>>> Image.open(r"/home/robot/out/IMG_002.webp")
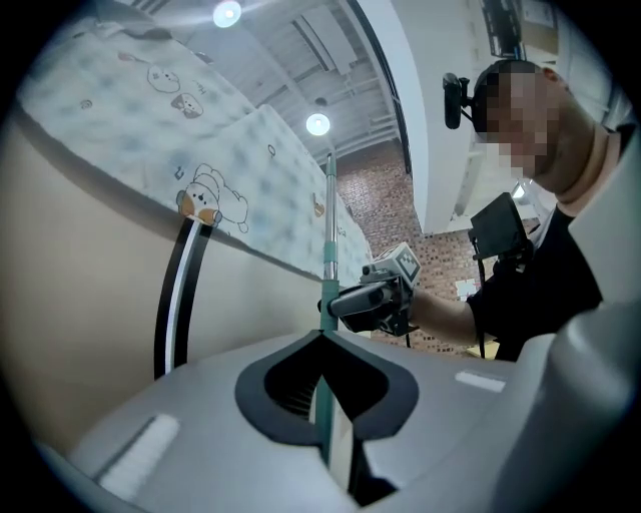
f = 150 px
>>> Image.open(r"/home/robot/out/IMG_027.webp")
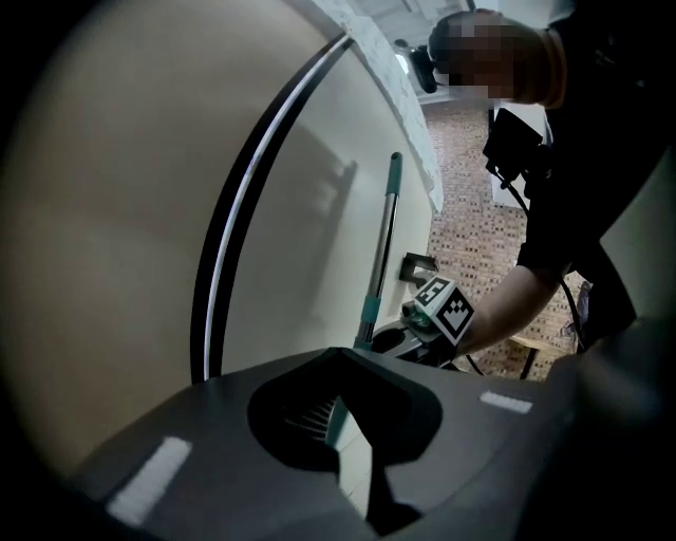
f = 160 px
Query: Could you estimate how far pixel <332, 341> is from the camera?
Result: 1.0 feet
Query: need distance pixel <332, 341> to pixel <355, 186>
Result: 1.0 feet
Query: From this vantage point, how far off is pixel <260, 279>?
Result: 0.6 feet
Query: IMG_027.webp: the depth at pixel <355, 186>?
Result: 0.9 feet
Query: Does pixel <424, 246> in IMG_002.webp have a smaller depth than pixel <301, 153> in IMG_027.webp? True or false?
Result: False
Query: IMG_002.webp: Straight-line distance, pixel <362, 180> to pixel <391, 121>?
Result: 6.4 feet
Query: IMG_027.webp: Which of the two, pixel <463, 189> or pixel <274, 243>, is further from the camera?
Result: Pixel <463, 189>
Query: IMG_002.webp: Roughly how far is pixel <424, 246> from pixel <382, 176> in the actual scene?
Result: 5.8 feet
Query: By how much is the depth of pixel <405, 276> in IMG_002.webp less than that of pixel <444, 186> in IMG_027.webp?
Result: 6.1 feet
